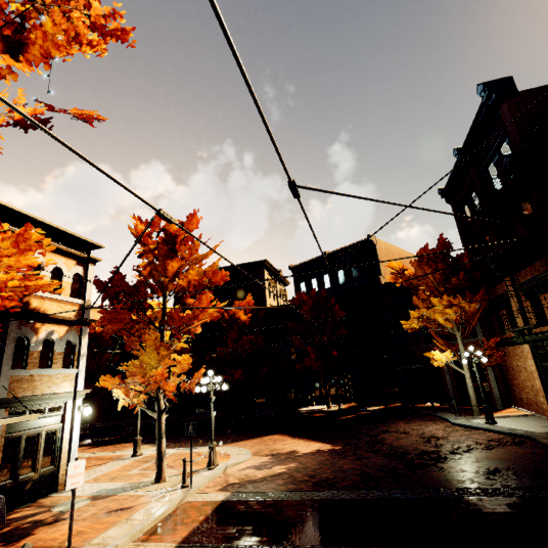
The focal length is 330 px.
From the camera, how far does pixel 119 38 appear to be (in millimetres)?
8025

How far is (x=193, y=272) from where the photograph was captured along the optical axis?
12903 mm

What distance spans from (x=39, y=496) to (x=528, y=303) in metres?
22.0

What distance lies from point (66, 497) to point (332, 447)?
1045 centimetres

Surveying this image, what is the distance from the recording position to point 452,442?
14.0m

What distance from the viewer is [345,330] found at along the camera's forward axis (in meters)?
28.9

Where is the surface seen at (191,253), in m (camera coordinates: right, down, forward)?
(-3.45, -0.91, 13.82)

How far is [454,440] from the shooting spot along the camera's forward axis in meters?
14.3

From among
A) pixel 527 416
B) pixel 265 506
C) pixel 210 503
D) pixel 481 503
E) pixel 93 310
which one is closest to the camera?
pixel 481 503

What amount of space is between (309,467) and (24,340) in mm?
11303

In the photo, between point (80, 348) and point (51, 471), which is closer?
point (51, 471)

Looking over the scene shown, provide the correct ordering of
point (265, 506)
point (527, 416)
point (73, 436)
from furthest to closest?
point (527, 416) → point (73, 436) → point (265, 506)

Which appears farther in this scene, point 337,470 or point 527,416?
point 527,416

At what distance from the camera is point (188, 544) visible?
771 cm

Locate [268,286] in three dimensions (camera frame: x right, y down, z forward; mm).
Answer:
(-616, 1382, 37698)

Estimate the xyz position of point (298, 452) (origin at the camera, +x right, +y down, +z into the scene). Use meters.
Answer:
(1.10, 8.00, 15.02)

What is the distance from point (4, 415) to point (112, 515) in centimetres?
483

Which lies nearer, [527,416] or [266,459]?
[266,459]

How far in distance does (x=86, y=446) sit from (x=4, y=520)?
14423 mm

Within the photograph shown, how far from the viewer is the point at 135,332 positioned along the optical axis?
12.8 metres

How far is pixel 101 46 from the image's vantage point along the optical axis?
333 inches

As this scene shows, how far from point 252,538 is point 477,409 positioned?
1582cm

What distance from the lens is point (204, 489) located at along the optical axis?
11.3m
